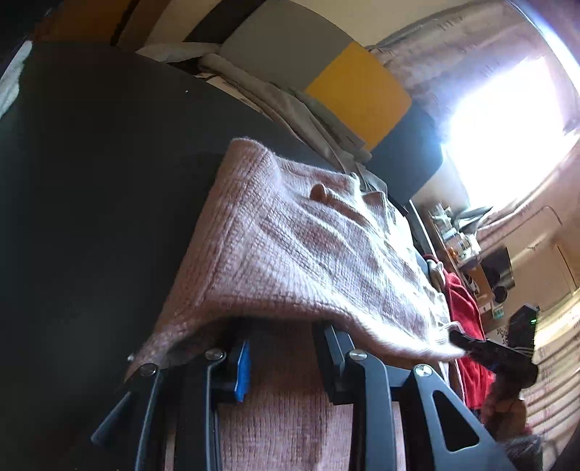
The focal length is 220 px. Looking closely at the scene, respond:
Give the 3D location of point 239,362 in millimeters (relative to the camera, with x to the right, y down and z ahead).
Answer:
(-18, 42, 76)

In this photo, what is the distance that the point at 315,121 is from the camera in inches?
23.45

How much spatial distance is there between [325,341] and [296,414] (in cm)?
5.3

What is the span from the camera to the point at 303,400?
0.349ft

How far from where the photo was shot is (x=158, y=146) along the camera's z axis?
14.5 centimetres

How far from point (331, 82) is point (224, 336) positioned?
0.82 m

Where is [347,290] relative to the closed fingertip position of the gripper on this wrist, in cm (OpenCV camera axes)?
(4.4, -0.7, 2.3)

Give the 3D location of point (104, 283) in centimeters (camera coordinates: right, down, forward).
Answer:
(-8.8, 1.5, 8.1)

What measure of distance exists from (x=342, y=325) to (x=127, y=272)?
0.372 ft

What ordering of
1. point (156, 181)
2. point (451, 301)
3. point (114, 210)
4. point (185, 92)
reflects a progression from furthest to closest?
point (451, 301) → point (185, 92) → point (156, 181) → point (114, 210)

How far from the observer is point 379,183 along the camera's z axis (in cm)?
75.7

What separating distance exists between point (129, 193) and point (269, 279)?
104 mm

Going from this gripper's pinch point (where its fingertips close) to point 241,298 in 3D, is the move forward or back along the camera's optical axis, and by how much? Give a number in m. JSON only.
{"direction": "back", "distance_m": 0.034}

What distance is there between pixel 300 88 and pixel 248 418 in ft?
2.69

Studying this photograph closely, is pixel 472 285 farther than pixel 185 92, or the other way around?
pixel 472 285

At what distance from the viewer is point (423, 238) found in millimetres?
870

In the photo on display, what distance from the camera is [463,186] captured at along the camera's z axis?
118.1 centimetres

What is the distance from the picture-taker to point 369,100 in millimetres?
650

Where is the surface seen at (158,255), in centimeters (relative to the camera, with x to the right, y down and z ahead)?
(-7.0, 0.2, 10.8)

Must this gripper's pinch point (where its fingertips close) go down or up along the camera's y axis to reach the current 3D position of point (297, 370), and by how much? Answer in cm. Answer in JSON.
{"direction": "down", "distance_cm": 3.4}

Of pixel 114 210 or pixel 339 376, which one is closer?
pixel 339 376

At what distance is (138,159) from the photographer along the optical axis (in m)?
0.13

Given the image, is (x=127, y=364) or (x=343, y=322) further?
(x=343, y=322)

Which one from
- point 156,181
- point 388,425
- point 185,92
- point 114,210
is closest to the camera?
point 388,425

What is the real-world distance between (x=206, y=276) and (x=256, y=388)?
6.4 cm

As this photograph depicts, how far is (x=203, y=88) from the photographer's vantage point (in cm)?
24.4

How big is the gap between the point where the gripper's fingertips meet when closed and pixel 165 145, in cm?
16.0
